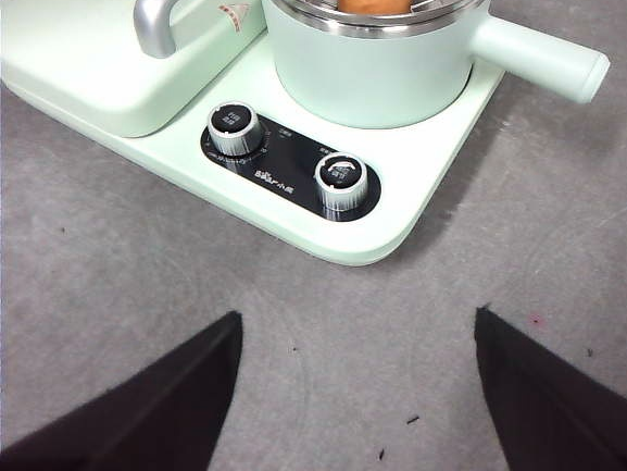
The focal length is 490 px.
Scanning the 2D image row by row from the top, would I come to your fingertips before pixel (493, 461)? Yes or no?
Yes.
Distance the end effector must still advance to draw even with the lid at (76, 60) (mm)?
Looks like 248 millimetres.
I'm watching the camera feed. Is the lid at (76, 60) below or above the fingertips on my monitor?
In the picture, the lid at (76, 60) is above the fingertips.
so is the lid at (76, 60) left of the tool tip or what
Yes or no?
Yes
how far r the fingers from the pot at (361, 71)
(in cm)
Looks like 21.4 centimetres.
